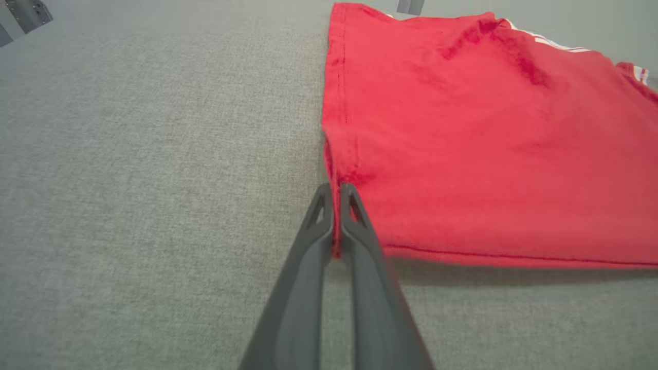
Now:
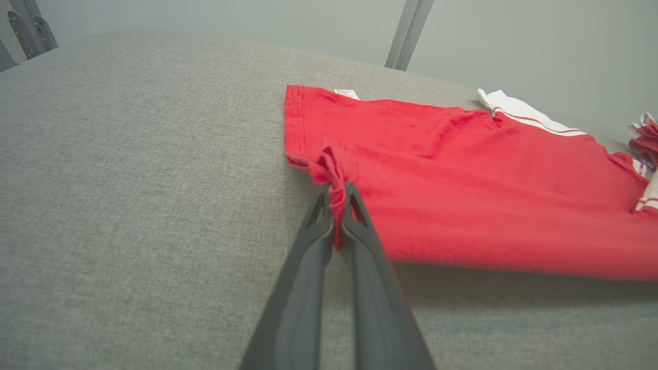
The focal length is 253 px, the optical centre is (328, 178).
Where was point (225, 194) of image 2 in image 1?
[239, 139]
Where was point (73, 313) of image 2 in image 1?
[95, 258]
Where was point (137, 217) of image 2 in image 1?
[151, 165]
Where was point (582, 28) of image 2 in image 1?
out of view
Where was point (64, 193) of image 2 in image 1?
[75, 147]
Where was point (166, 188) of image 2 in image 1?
[178, 137]
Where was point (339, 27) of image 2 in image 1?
out of view
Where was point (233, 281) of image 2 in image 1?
[254, 221]
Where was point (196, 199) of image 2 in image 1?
[209, 145]
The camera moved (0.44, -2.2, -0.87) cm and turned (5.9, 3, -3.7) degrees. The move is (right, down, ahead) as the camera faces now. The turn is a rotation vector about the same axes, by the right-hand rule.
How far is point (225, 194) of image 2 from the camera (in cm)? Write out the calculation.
In image 1: (239, 139)
Lens distortion: small
With the camera's turn undone = (239, 139) rotated by (-5.9, -3, 3.7) degrees = (227, 159)
Parallax in y = 159 - 194 = -35 px
Pixels from centre = 159 - 178 = -19 px
Depth = (focal length · move down - pixels from centre · move ahead) / parallax = (253 · (-2.2) - (-19) · (-0.87)) / (-35) = (-556.6 - 16.53) / (-35) = -573.13 / (-35) = 16.4 cm
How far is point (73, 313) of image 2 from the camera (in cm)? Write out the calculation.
In image 1: (95, 258)
Lens distortion: too large to triangulate
Estimated depth ≈ 10.9 cm
